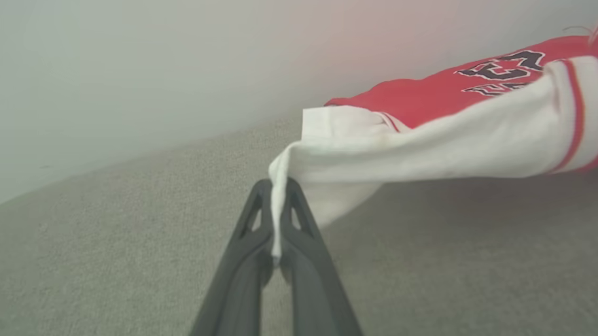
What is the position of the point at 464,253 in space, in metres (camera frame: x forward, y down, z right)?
(0.165, 0.044, 0.085)

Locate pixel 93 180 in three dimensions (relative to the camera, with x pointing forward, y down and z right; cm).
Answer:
(30.7, 1.3, -20.5)

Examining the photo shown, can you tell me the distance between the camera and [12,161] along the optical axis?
1.466 ft

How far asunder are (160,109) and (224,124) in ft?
0.293

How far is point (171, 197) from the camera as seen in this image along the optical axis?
9.92 inches

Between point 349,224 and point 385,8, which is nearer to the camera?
point 349,224

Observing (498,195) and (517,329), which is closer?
(517,329)

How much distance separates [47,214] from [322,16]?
36.9 cm

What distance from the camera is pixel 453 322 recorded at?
0.462 feet

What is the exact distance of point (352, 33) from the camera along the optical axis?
0.418 m

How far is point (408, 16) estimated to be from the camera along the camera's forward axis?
0.416 m

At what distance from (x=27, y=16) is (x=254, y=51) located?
26.8 cm

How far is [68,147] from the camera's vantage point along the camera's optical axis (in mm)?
448

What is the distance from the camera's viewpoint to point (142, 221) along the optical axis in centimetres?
23.4

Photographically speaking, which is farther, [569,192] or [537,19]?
[537,19]

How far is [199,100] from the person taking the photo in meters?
0.438

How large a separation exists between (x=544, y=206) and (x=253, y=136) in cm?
22.7
